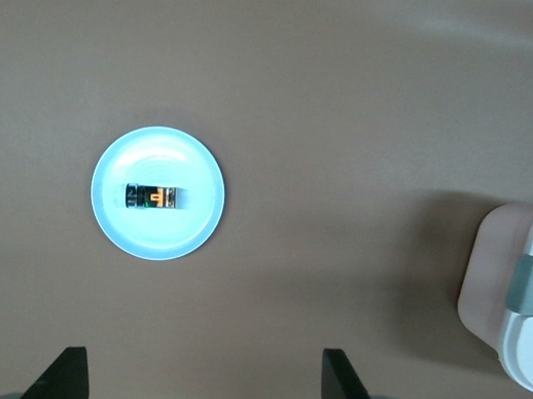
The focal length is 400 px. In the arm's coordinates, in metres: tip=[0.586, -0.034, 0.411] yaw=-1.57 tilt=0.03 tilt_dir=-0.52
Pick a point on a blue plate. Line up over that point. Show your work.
Blue plate: pixel (158, 156)
Spot straight below the gripper: (219, 244)
Gap right in the picture ≈ -0.082 m
Gap up in the picture ≈ 0.126 m
Picture right, in the arm's axes = (cos(yaw), sin(yaw)) = (cos(-1.57), sin(-1.57)) = (0.001, -1.000)
Picture up, in the arm's axes = (-sin(yaw), cos(yaw)) = (1.000, 0.001)
Move = gap right * picture right + gap up * picture up = -0.082 * (0.001, -1.000) + 0.126 * (1.000, 0.001) = (0.126, 0.082) m
Target = tip + move = (0.586, -0.034) + (0.126, 0.082) = (0.712, 0.048) m
Length of the move = sqrt(0.126^2 + 0.082^2) = 0.150 m
Already lined up (within 0.02 m)? 0.150 >= 0.02, so no
